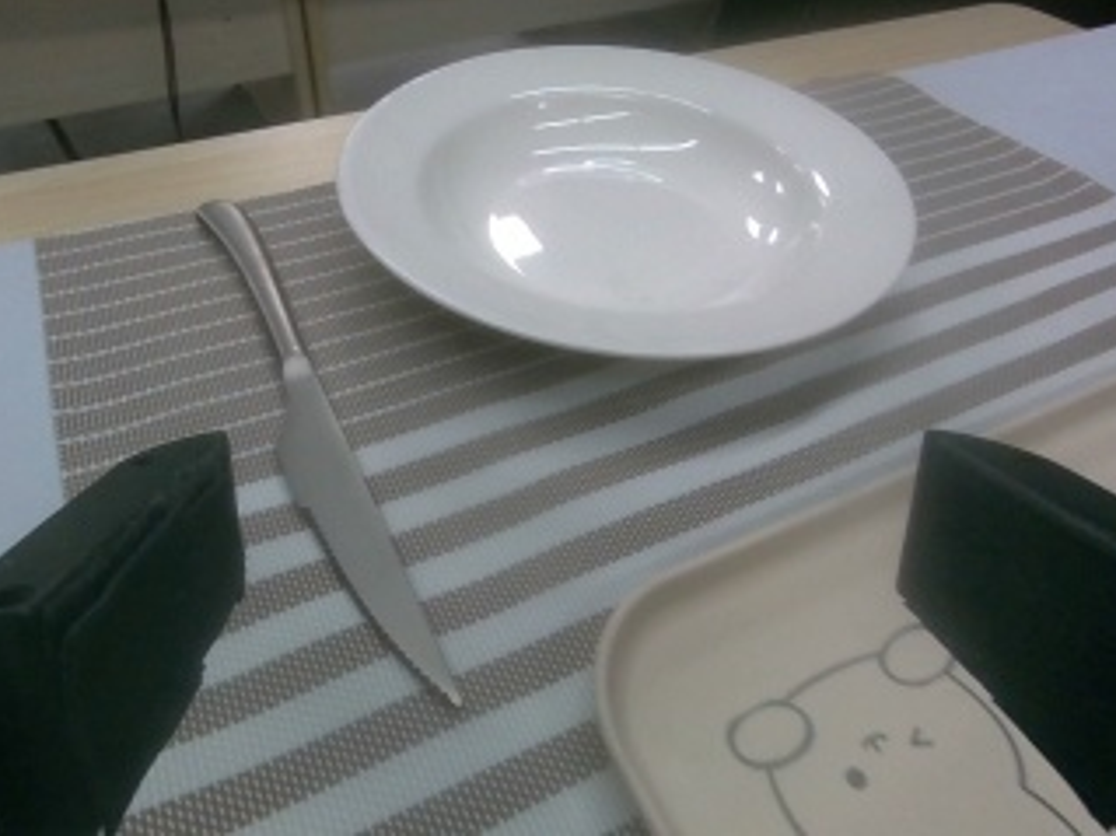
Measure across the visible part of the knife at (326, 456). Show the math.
Real size ≈ 2.0 cm
Edge pixels: (285, 475), (349, 447)
Apparent size = √((349 − 285)² + (475 − 447)²) = 70 px
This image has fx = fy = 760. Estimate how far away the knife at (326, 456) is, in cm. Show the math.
Depth = focal length × real size / apparent size = 760 × 2.0 / 70 = 21.7 cm
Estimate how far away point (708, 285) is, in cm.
28.0
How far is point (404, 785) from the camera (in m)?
0.167
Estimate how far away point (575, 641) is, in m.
0.192
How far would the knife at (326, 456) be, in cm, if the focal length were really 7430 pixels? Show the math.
Depth = focal length × real size / apparent size = 7430 × 2.0 / 70 = 212.3 cm
